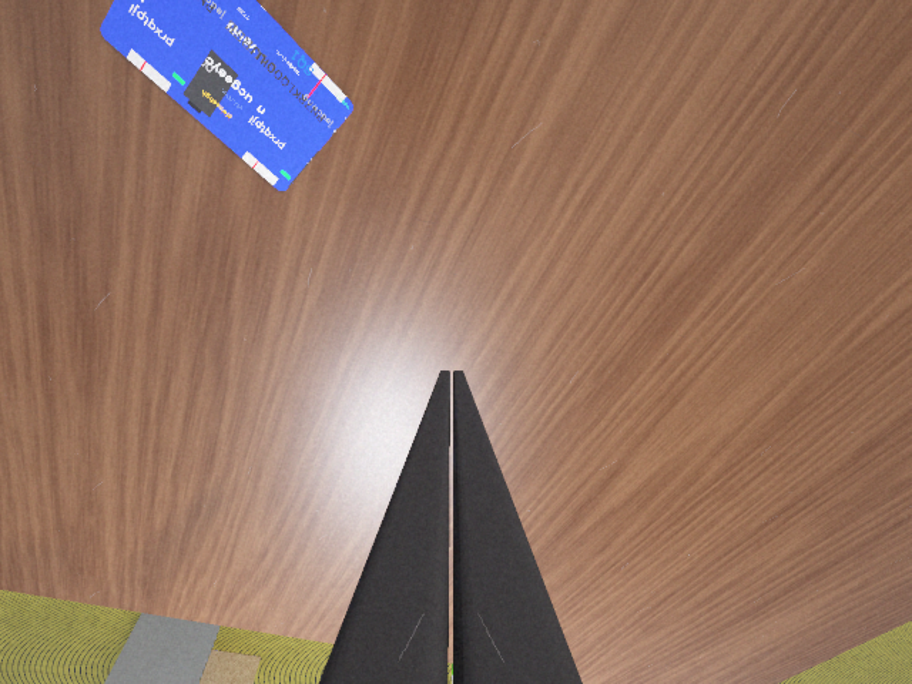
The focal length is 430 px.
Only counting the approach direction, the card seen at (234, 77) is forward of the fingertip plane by 12 centimeters.
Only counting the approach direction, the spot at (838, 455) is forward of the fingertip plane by 13 centimeters.
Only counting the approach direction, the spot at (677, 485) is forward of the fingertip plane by 13 centimeters.
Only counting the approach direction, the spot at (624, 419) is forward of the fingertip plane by 13 centimeters.
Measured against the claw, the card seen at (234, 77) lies left.
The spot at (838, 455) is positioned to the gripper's right.
